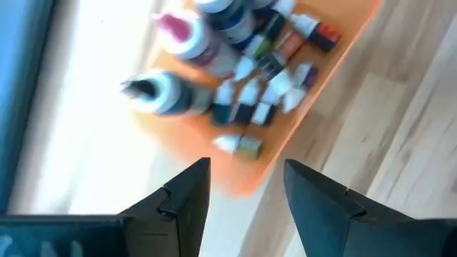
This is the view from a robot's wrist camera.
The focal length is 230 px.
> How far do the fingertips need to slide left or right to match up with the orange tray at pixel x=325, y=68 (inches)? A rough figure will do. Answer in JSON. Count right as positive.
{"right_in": 3}
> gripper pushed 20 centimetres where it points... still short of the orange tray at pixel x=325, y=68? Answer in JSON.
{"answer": false}
